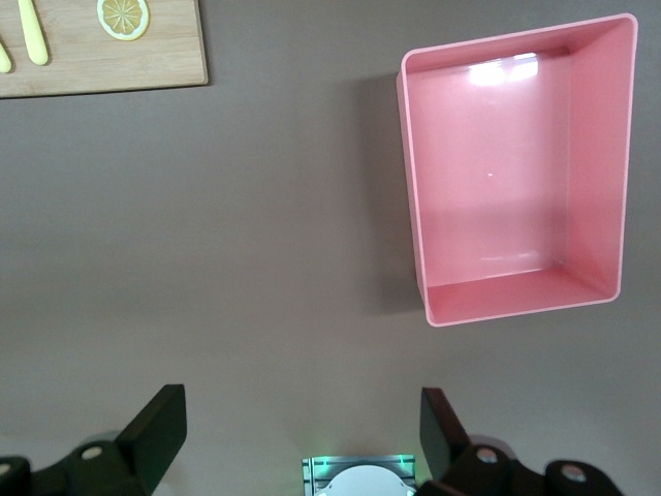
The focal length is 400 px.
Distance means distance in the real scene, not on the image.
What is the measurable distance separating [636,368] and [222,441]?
686 mm

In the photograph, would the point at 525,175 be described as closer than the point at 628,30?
No

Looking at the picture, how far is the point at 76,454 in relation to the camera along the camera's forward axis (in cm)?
10.3

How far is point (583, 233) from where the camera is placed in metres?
0.538

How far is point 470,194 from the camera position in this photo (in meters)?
0.552

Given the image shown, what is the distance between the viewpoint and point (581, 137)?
19.99 inches

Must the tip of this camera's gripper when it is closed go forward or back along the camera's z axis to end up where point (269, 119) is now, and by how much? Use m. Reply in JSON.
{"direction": "forward", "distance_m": 0.355}

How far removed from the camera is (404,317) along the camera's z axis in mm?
605

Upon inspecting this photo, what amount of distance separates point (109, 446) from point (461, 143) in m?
0.519

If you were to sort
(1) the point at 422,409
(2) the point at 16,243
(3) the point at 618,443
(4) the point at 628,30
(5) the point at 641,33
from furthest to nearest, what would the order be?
1. (3) the point at 618,443
2. (2) the point at 16,243
3. (5) the point at 641,33
4. (4) the point at 628,30
5. (1) the point at 422,409

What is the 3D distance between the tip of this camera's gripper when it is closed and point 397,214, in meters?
0.421

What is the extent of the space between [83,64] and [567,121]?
62.0cm

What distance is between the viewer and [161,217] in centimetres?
55.7

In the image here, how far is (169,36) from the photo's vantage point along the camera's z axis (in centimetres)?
47.6

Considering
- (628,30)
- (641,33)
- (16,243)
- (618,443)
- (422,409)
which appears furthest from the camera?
(618,443)

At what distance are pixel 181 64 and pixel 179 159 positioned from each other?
0.387 ft

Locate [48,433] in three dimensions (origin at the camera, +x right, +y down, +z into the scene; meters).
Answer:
(-0.482, 0.311, 0.670)

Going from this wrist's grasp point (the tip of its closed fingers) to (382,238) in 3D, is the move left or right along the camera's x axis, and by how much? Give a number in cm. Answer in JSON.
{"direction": "right", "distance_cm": 8.1}

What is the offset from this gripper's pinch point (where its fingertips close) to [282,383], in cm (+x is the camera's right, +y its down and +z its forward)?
(-7.0, 15.5, 47.4)

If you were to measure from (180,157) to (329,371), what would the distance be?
386 millimetres

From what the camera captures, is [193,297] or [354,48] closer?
[354,48]

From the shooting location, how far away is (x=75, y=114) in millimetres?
515

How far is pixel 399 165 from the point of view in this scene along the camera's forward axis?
21.21 inches

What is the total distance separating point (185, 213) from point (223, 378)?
27.0 centimetres

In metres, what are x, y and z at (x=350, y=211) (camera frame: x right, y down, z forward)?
(0.024, -0.053, 0.557)

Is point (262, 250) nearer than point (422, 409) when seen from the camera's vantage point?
No

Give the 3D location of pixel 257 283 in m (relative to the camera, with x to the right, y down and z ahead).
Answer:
(-0.111, 0.050, 0.588)
